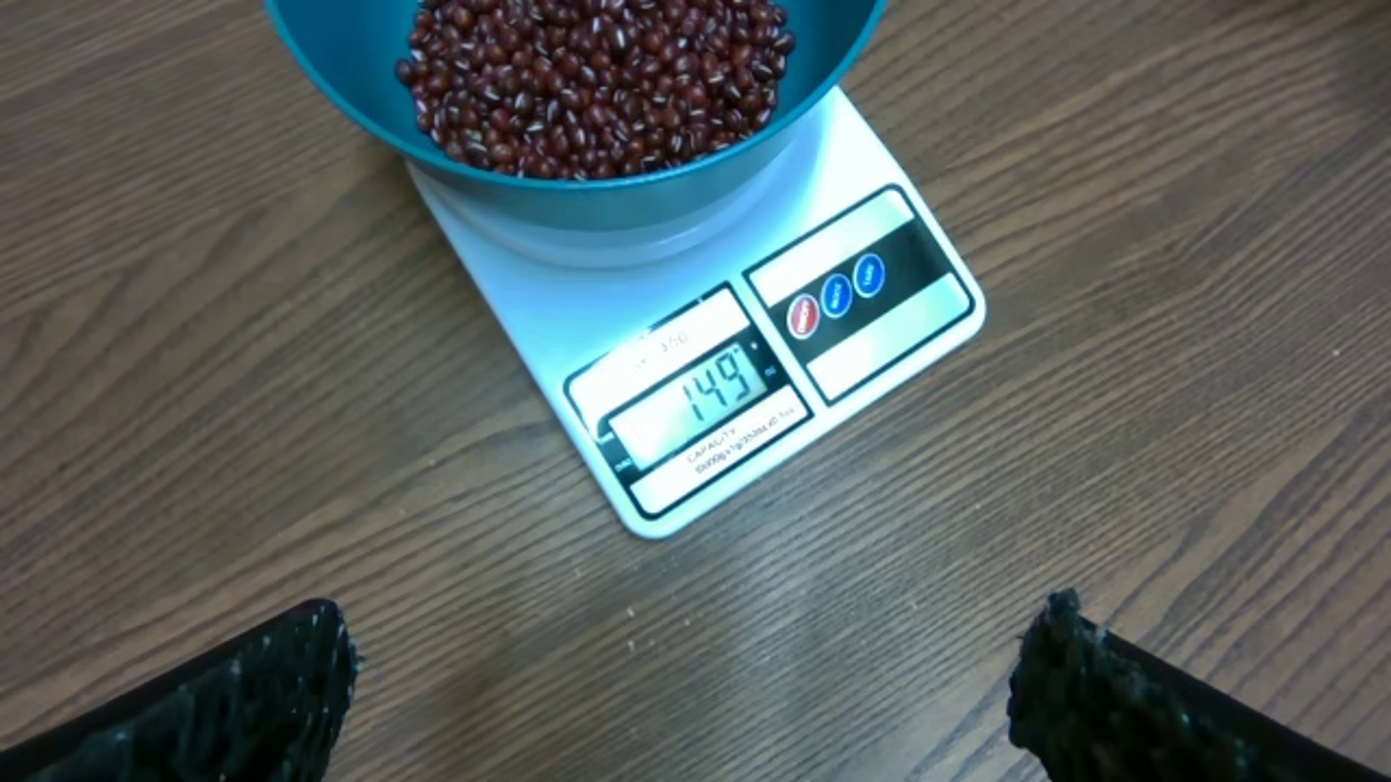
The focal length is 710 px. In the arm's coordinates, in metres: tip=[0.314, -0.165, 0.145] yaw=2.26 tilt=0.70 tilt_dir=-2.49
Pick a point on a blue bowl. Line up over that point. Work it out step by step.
Blue bowl: at (344, 33)
Spot straight below the gripper: (681, 599)
Offset right in the picture ≈ -0.099 m
Offset up in the picture ≈ 0.158 m
Picture right, in the arm's axes = (cos(yaw), sin(yaw)) = (cos(2.26), sin(2.26)) = (-0.636, 0.772)
Picture up, in the arm's axes = (-sin(yaw), cos(yaw)) = (-0.772, -0.636)
Move = offset right × picture right + offset up × picture up = -0.099 × (-0.636, 0.772) + 0.158 × (-0.772, -0.636) = (-0.059, -0.177) m
Target = tip + move = (0.314, -0.165) + (-0.059, -0.177) = (0.255, -0.342) m
Length of the move = √((-0.059)² + (-0.177)²) = 0.187 m
Already lined up (within 0.02 m)? 0.187 ≥ 0.02, so no
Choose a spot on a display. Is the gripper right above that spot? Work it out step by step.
Display: at (718, 387)
Spot straight below the gripper: (681, 599)
Offset right in the picture ≈ 0.011 m
Offset up in the picture ≈ 0.070 m
Picture right, in the arm's axes = (cos(yaw), sin(yaw)) = (cos(2.26), sin(2.26)) = (-0.636, 0.772)
Picture up, in the arm's axes = (-sin(yaw), cos(yaw)) = (-0.772, -0.636)
Move = offset right × picture right + offset up × picture up = 0.011 × (-0.636, 0.772) + 0.070 × (-0.772, -0.636) = (-0.061, -0.036) m
Target = tip + move = (0.314, -0.165) + (-0.061, -0.036) = (0.253, -0.201) m
Length of the move = √((-0.061)² + (-0.036)²) = 0.071 m
Lined up (within 0.02 m)? 0.071 ≥ 0.02, so no
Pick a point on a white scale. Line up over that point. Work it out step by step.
White scale: at (722, 326)
Spot straight below the gripper: (681, 599)
Offset right in the picture ≈ 0.013 m
Offset up in the picture ≈ 0.091 m
Picture right, in the arm's axes = (cos(yaw), sin(yaw)) = (cos(2.26), sin(2.26)) = (-0.636, 0.772)
Picture up, in the arm's axes = (-sin(yaw), cos(yaw)) = (-0.772, -0.636)
Move = offset right × picture right + offset up × picture up = 0.013 × (-0.636, 0.772) + 0.091 × (-0.772, -0.636) = (-0.079, -0.048) m
Target = tip + move = (0.314, -0.165) + (-0.079, -0.048) = (0.235, -0.213) m
Length of the move = √((-0.079)² + (-0.048)²) = 0.092 m
Already lined up (within 0.02 m)? 0.092 ≥ 0.02, so no
